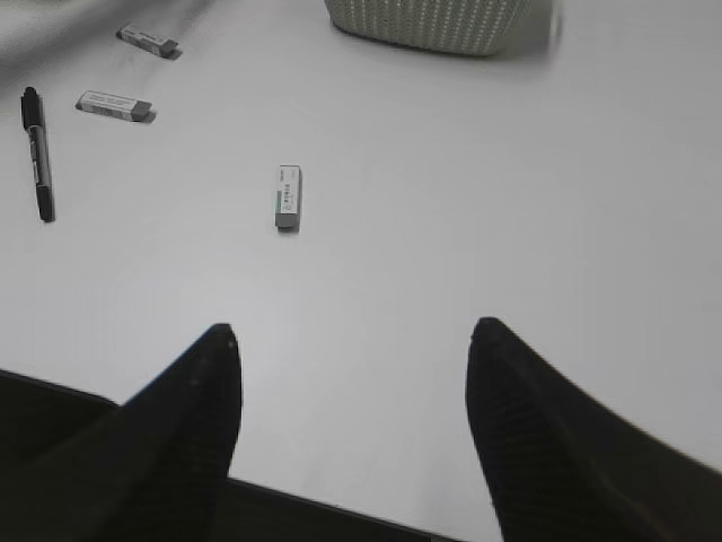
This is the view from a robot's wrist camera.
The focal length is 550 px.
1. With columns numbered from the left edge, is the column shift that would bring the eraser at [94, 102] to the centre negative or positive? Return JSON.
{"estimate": "positive"}
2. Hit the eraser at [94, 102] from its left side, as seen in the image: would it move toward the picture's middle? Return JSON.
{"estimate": "yes"}
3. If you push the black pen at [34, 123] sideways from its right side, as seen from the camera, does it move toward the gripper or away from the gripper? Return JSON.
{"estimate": "away from the gripper"}
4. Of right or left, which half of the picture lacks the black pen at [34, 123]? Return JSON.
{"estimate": "right"}
